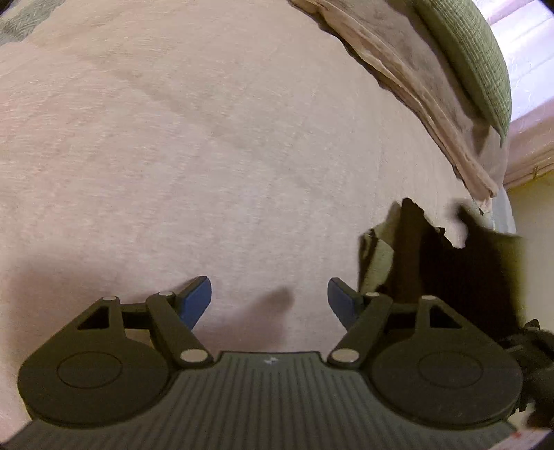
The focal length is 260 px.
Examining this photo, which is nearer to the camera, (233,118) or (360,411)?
(360,411)

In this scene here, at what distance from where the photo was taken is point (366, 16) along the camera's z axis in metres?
0.374

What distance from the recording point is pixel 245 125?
0.692ft

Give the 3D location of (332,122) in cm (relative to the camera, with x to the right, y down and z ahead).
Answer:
(7.0, -11.7, 28.0)

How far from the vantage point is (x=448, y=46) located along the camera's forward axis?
336 mm

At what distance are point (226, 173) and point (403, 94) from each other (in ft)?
1.523

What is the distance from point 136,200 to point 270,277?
107 mm

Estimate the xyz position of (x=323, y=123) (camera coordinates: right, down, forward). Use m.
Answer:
(0.057, -0.110, 0.269)

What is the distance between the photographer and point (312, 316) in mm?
191

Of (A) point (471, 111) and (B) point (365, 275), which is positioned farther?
(A) point (471, 111)

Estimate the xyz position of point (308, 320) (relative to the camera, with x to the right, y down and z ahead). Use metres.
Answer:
(0.028, 0.076, 0.188)

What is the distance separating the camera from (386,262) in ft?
0.810

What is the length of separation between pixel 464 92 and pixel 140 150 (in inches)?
24.39

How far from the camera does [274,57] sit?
262 mm

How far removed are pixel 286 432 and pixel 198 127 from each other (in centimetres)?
19.9

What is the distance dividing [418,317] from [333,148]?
8.77 inches

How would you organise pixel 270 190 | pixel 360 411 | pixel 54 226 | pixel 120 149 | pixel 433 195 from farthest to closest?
pixel 433 195
pixel 270 190
pixel 120 149
pixel 54 226
pixel 360 411

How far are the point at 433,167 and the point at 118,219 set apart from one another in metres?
0.515

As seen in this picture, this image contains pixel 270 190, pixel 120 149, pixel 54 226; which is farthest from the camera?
pixel 270 190

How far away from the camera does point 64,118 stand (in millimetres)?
128

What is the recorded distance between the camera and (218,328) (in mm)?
150

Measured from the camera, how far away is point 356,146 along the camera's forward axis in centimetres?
29.1

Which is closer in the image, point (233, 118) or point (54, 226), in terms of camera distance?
point (54, 226)
